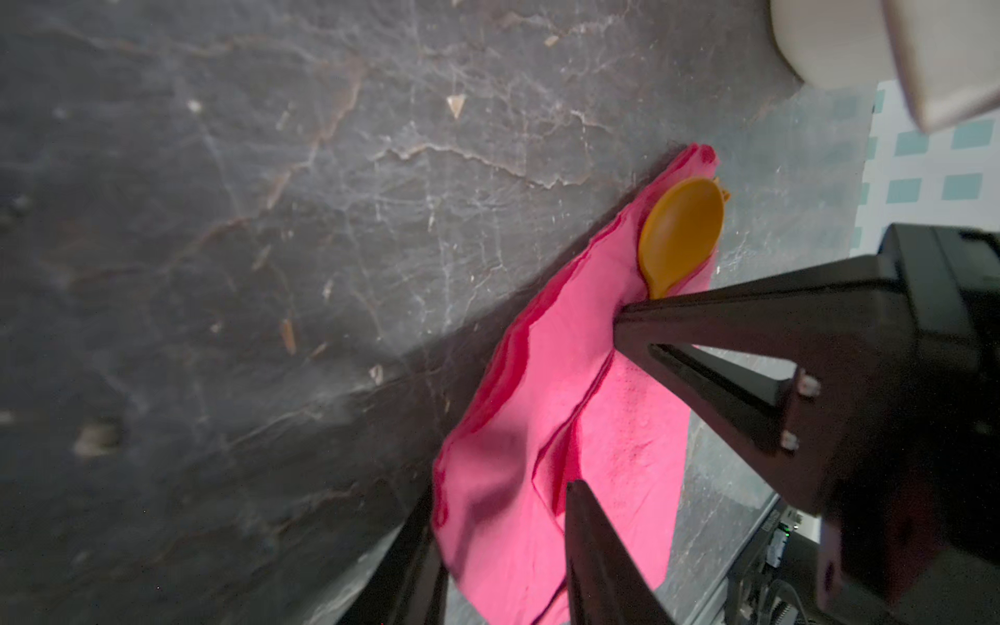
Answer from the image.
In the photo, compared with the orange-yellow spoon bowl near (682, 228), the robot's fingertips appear lower.
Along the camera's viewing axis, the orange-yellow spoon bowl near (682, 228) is 14.9 centimeters out.
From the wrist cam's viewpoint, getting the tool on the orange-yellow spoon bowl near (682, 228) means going up.
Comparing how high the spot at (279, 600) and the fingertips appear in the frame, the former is lower.
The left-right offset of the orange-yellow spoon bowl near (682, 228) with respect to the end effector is 7.7 centimeters right.
